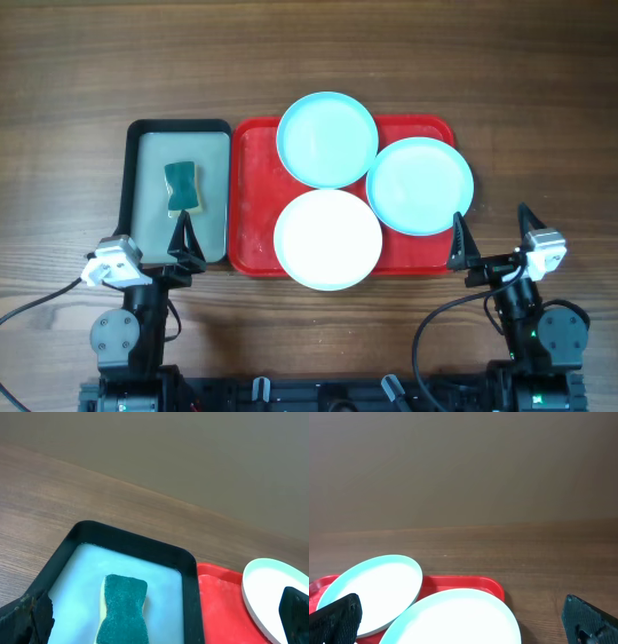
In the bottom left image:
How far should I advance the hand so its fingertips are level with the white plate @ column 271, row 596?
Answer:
21.8 cm
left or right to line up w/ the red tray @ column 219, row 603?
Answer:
right
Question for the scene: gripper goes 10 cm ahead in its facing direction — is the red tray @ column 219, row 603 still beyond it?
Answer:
yes
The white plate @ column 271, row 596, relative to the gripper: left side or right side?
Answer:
right
